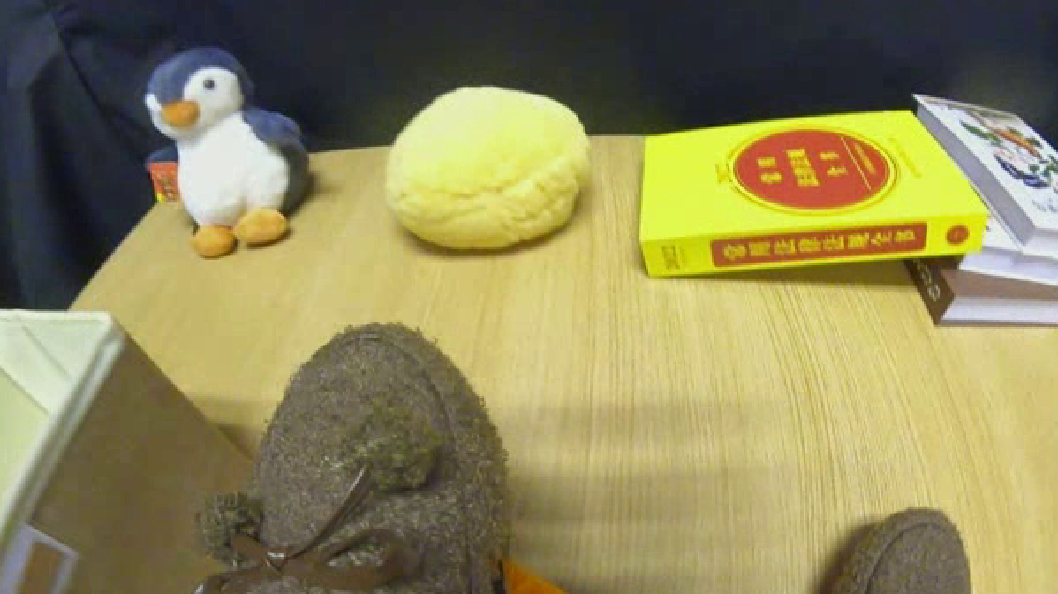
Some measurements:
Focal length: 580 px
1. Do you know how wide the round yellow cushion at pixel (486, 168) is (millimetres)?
164 millimetres
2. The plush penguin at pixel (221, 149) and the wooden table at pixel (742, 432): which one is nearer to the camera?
the wooden table
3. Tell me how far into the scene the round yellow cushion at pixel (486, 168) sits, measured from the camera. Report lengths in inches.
16.5 inches
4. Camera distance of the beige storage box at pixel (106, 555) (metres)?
0.204 metres
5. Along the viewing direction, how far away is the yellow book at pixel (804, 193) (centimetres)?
37.8 centimetres
